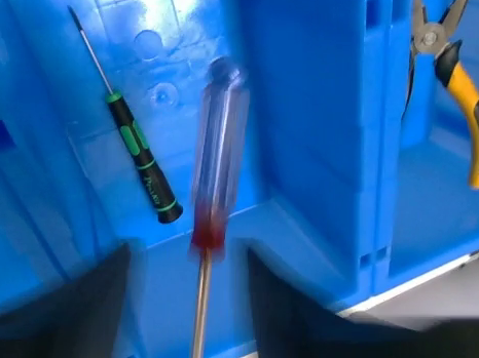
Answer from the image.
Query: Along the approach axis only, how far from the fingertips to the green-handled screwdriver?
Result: 88 millimetres.
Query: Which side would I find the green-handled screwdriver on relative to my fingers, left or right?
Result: Left.
